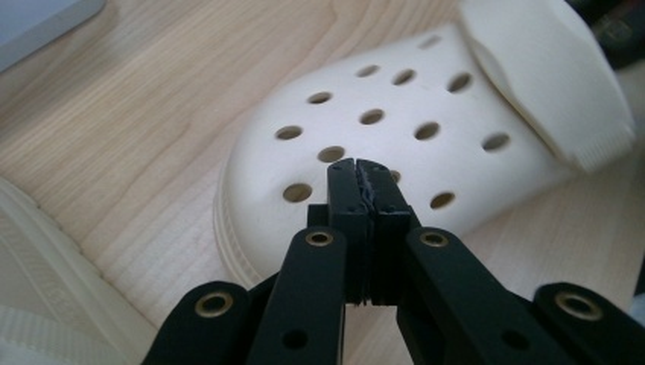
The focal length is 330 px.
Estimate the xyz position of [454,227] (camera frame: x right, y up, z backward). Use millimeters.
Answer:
(42, -14, -105)

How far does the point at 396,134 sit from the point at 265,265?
61 mm

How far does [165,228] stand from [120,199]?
0.027 metres

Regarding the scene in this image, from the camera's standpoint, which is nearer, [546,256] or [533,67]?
[533,67]

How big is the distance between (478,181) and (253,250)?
0.270 feet

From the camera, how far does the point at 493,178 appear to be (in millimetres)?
120

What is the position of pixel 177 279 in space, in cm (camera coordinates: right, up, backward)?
(-6.8, -4.5, -15.3)

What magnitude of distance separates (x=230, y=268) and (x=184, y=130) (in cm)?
8.3

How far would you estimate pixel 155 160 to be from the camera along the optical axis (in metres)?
0.172

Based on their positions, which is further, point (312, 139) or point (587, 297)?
point (312, 139)

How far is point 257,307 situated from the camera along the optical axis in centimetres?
6.5

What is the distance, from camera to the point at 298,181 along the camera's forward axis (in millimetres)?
109

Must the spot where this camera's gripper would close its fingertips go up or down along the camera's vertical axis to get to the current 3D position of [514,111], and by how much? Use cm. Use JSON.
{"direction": "up", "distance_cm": 2.5}

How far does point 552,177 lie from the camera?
12.7 cm

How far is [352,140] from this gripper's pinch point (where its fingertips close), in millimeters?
16

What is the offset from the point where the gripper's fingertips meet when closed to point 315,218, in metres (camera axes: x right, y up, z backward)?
(-0.012, -0.008, 0.022)

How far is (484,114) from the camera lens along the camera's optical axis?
0.355 ft

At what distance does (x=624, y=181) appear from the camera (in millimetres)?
215

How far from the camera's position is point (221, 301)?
6.1cm

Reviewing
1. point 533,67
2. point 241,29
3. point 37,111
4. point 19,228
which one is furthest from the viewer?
point 241,29

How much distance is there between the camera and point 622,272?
0.191 meters

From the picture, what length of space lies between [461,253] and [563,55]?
8.2 cm

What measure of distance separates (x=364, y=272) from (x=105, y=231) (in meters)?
0.135

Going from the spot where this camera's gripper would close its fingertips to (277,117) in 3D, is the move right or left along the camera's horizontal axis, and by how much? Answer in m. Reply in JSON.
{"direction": "left", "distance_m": 0.027}

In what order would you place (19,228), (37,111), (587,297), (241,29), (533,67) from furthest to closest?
(241,29), (37,111), (19,228), (533,67), (587,297)

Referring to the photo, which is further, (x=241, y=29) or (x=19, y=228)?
(x=241, y=29)

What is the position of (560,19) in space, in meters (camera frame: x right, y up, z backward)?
(0.071, 0.049, -0.098)
